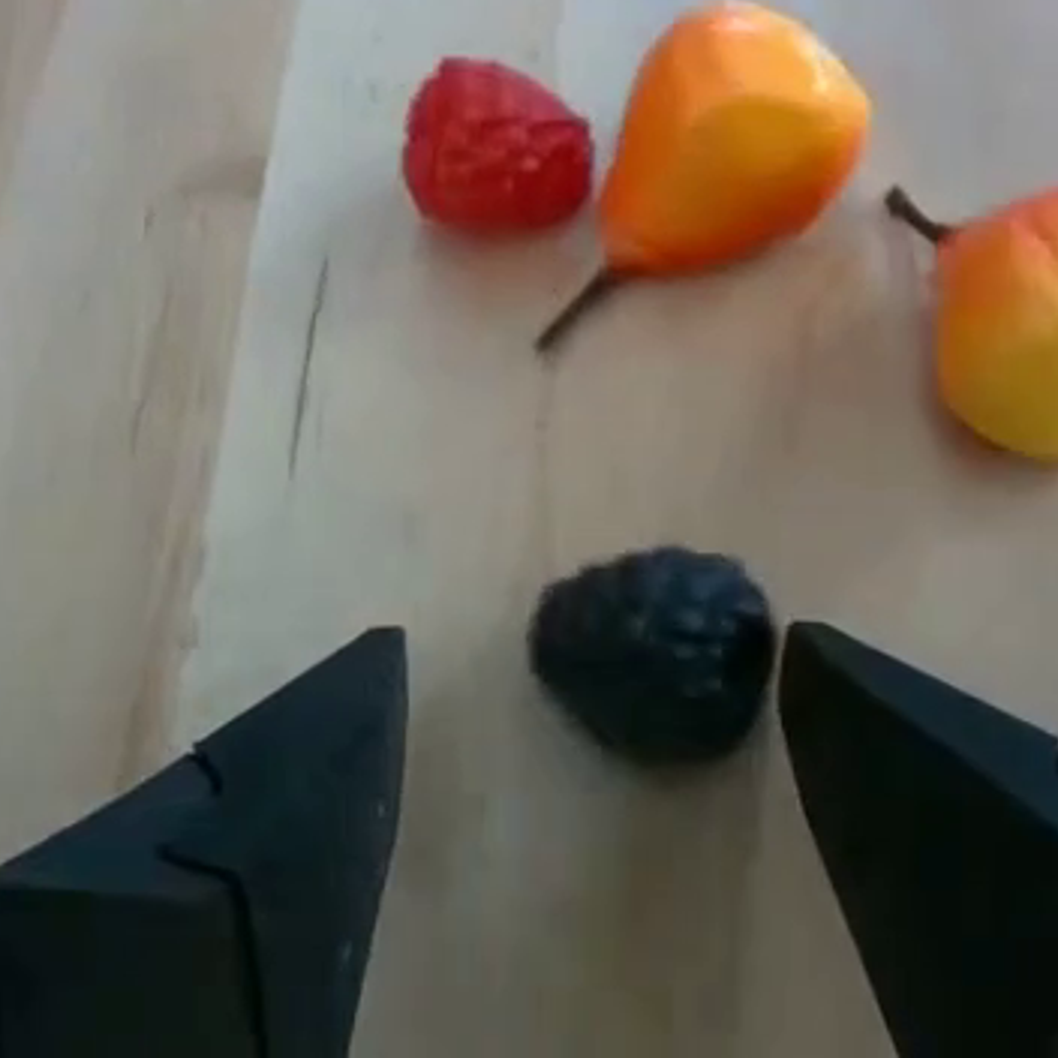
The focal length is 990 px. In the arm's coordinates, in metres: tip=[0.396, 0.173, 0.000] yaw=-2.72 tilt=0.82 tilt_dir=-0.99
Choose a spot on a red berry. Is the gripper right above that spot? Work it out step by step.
Red berry: at (497, 142)
Spot straight below the gripper: (619, 676)
Error right in the image ~ -0.012 m
Error up in the image ~ 0.069 m
Image right, in the arm's axes = (cos(yaw), sin(yaw)) = (cos(-2.72), sin(-2.72)) = (-0.912, -0.409)
Image up, in the arm's axes = (-sin(yaw), cos(yaw)) = (0.409, -0.912)
Move = error right * image right + error up * image up = -0.012 * (-0.912, -0.409) + 0.069 * (0.409, -0.912) = (0.039, -0.058) m
New position = tip + move = (0.396, 0.173) + (0.039, -0.058) = (0.435, 0.115) m
Distance to move = sqrt(0.039**2 + (-0.058)**2) = 0.070 m
Lined up (within 0.02 m)? 0.070 >= 0.02, so no
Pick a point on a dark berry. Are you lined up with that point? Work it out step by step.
Dark berry: at (653, 653)
Spot straight below the gripper: (619, 676)
Error right in the image ~ 0.004 m
Error up in the image ~ -0.001 m
Image right, in the arm's axes = (cos(yaw), sin(yaw)) = (cos(-2.72), sin(-2.72)) = (-0.912, -0.409)
Image up, in the arm's axes = (-sin(yaw), cos(yaw)) = (0.409, -0.912)
Move = error right * image right + error up * image up = 0.004 * (-0.912, -0.409) + (-0.001) * (0.409, -0.912) = (-0.004, -0.001) m
New position = tip + move = (0.396, 0.173) + (-0.004, -0.001) = (0.392, 0.172) m
Distance to move = sqrt((-0.004)**2 + (-0.001)**2) = 0.004 m
Lined up (within 0.02 m)? 0.004 < 0.02, so yes
